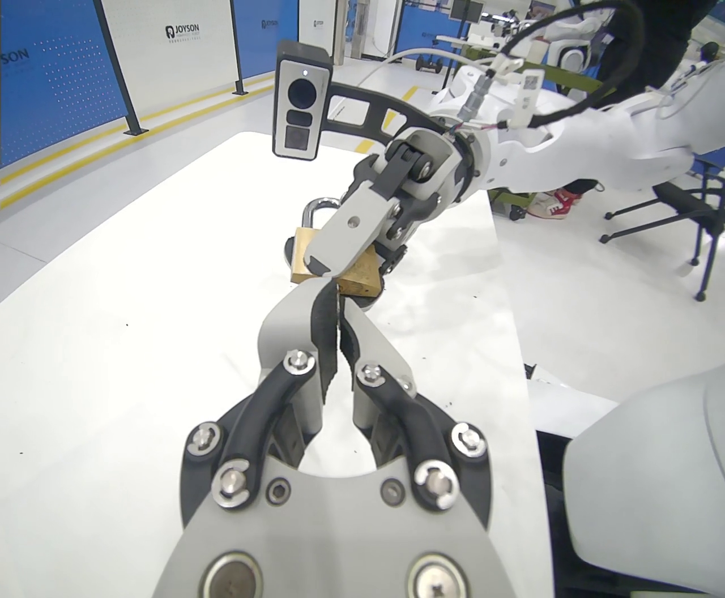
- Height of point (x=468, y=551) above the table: 19 cm
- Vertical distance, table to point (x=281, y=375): 17 cm
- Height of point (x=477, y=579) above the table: 19 cm
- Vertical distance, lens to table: 25 cm
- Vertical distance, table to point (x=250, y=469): 18 cm
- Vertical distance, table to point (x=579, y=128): 20 cm
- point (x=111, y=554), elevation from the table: 0 cm
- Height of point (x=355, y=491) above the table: 18 cm
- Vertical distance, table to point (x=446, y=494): 19 cm
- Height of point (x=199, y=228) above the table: 0 cm
